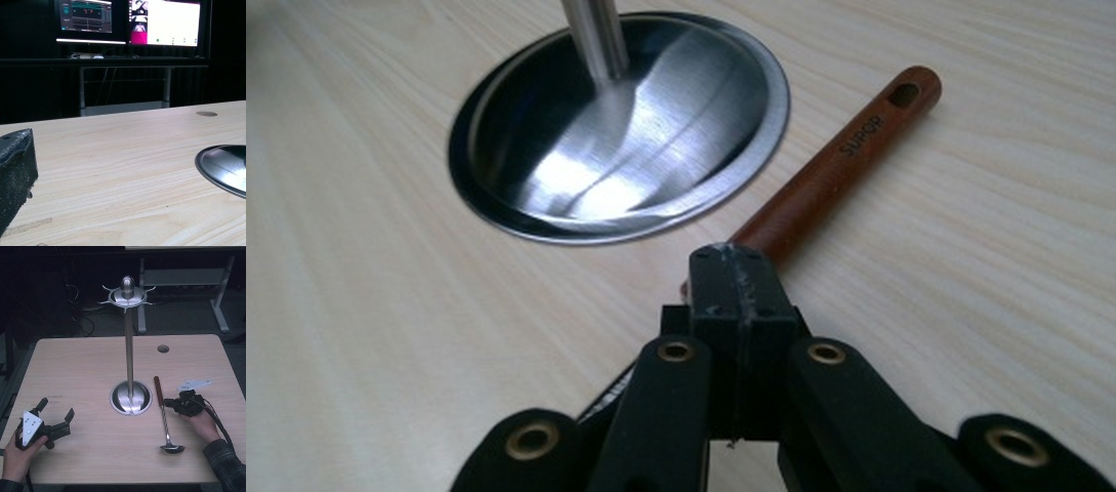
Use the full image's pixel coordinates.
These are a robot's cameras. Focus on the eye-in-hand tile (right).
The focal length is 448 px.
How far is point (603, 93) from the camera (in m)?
0.187
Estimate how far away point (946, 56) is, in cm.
18.9
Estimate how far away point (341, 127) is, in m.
0.213
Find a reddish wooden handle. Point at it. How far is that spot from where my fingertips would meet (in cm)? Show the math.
Where the fingertips would meet: pixel (715, 272), depth ~ 11.2 cm
Reddish wooden handle: pixel (840, 155), depth ~ 14.7 cm
Ahead = object depth - fingertip depth = 14.7 - 11.2 = 3.5 cm
Right of the fingertips ~ 4.4 cm
Down from the fingertips ~ -3.7 cm
Distance = sqrt(ahead**2 + right**2 + down**2) = sqrt(3.5**2 + 4.4**2 + (-3.7)**2) = 6.7 cm
